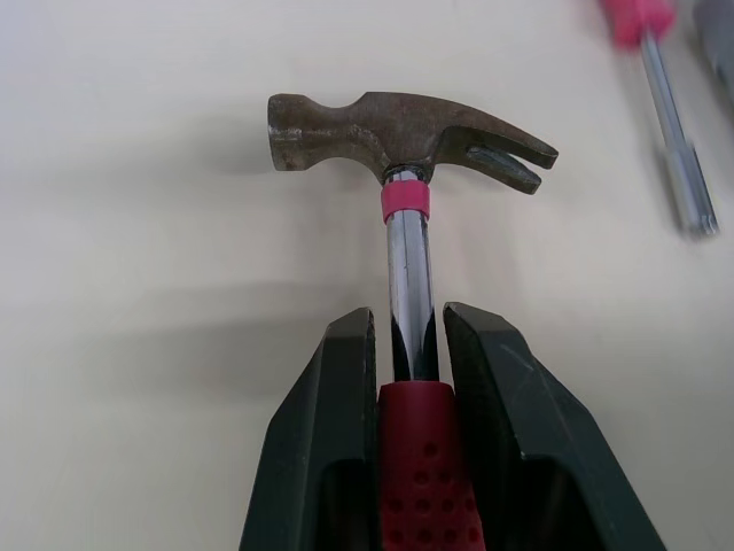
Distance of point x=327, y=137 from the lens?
11.4 cm
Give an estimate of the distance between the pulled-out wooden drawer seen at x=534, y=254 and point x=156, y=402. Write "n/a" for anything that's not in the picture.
n/a
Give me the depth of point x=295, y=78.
15.1 cm
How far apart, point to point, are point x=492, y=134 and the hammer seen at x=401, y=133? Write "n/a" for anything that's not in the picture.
2.4 cm
